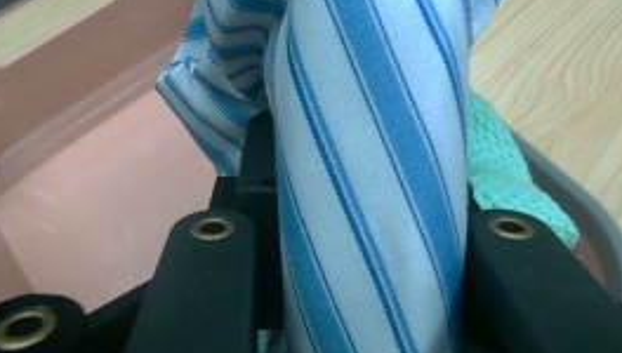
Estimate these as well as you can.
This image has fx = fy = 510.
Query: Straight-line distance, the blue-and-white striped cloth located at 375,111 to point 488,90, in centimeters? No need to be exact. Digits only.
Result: 25
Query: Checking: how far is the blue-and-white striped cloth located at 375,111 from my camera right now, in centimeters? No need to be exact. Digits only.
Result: 7
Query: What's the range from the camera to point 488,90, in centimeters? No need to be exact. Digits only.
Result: 29
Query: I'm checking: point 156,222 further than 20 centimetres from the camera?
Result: yes
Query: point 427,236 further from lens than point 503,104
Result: no
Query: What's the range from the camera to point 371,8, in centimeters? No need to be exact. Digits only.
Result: 7
